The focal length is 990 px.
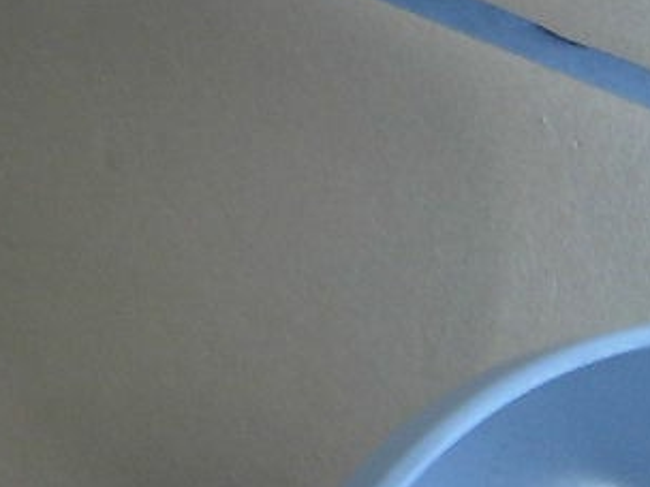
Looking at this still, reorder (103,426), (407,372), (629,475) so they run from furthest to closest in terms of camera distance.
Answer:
(407,372), (103,426), (629,475)

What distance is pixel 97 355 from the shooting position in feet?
0.775

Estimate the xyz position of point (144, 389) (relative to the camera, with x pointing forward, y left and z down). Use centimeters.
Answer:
(24.1, 4.4, 3.6)

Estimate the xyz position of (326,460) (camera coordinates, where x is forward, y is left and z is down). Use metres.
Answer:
(0.258, 0.000, 0.056)

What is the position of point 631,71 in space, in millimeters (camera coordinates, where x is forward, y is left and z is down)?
(280, -81, -46)

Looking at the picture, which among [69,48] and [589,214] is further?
[589,214]

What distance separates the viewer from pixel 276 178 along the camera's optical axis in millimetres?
248

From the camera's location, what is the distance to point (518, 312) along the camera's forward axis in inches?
10.78

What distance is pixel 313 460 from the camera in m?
0.257

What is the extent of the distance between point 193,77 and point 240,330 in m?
0.063

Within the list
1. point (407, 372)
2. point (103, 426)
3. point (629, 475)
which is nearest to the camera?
point (629, 475)

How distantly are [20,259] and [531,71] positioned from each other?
141 mm

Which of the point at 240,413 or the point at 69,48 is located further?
the point at 240,413

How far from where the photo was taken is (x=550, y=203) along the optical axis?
0.275 meters

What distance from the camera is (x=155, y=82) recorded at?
23.6 cm

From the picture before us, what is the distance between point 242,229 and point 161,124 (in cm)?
3.3

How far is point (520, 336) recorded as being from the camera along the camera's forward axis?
27.5 cm

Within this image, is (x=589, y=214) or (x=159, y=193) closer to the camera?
(x=159, y=193)

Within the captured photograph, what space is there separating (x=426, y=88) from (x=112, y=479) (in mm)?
126

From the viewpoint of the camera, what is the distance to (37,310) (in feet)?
0.756

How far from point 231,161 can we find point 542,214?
0.086 meters

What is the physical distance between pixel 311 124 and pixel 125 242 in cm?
5.5

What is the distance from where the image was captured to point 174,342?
24.2 centimetres
